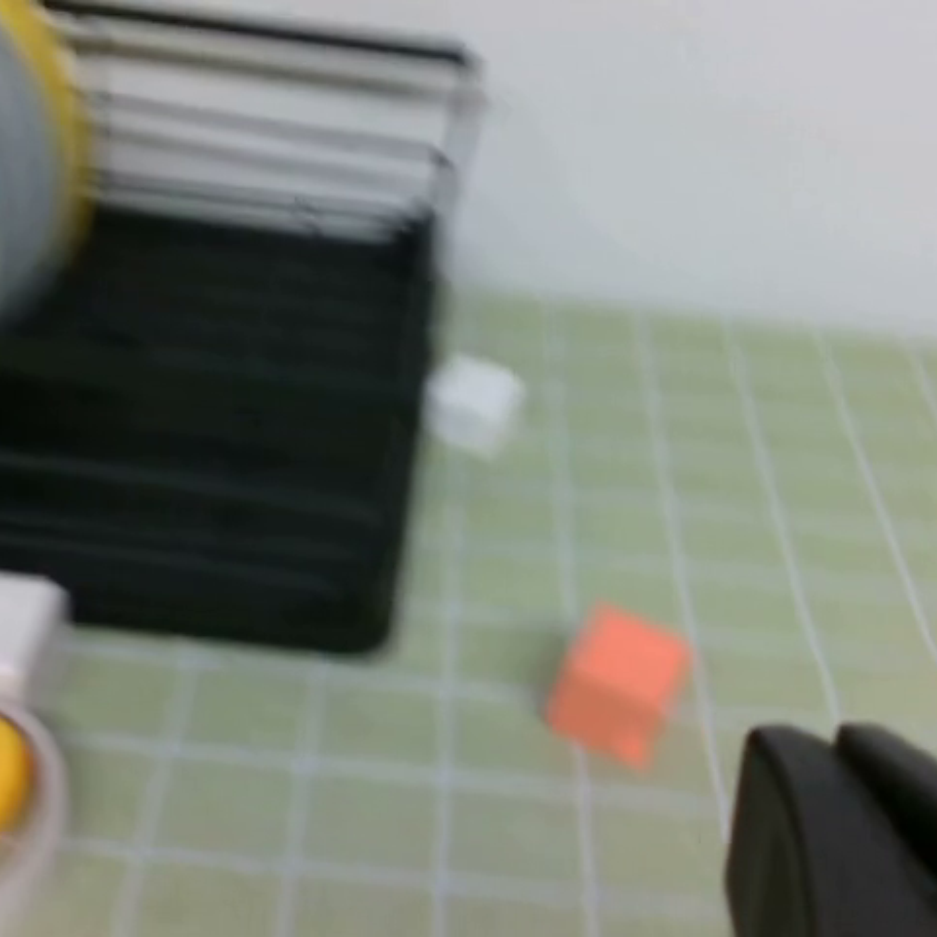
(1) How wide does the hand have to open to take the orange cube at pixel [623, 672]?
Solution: 4.0 centimeters
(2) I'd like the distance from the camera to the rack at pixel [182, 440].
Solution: 53.8 centimeters
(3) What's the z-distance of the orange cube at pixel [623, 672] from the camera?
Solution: 42.9 centimeters
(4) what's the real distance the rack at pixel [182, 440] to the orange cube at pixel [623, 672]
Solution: 22.5 centimeters
